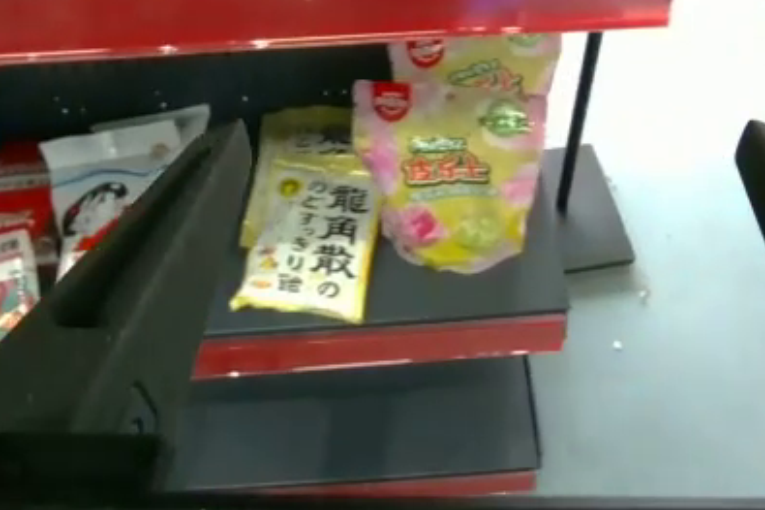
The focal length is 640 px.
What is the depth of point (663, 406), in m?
1.069
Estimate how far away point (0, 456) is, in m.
0.061
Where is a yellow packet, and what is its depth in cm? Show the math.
Pixel: (446, 138)
Edge pixels: (371, 169), (532, 188)
Apparent size = √((532 − 371)² + (188 − 169)²) = 162 px
Real size ≈ 15.1 cm
Distance from the camera = focal length × real size / apparent size = 640 × 15.1 / 162 = 59.7 cm
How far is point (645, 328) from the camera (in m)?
1.144
